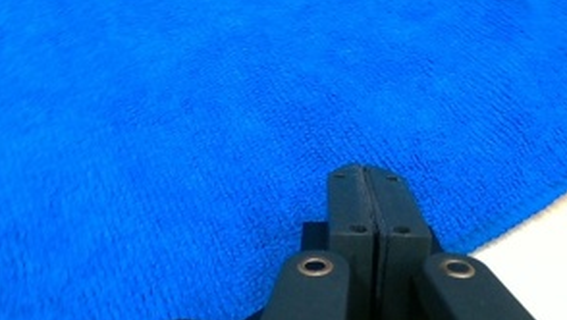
Seen from the camera, the spot at (409, 112) lies at a depth of 146 mm.
Seen from the camera, the cloth @ (159, 120) lies at a depth of 165 mm.
Seen from the camera, the spot at (438, 207) lies at a depth of 114 mm.
Seen from the camera, the spot at (68, 315) lies at a depth of 107 mm.
Seen from the camera, the spot at (240, 64) lies at a depth of 175 mm.
Seen from the camera, the spot at (220, 130) lies at a depth of 156 mm.
From the viewpoint of this photo, the spot at (517, 139) is 130 mm away.
From the lens, the spot at (355, 2) is about 185 mm away.
